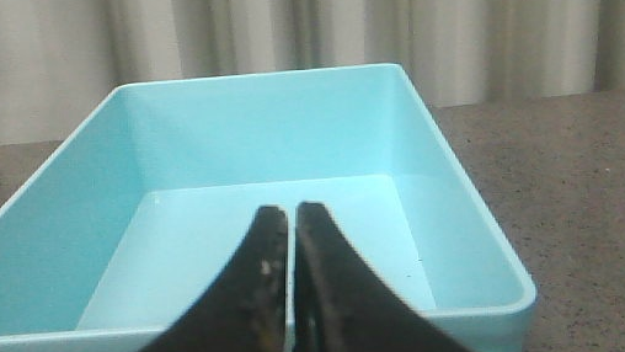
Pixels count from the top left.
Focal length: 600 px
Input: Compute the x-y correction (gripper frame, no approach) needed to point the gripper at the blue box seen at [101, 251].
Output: 124 millimeters to the left, 171 millimeters down.
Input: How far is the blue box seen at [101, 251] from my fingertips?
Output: Approximately 338 millimeters.
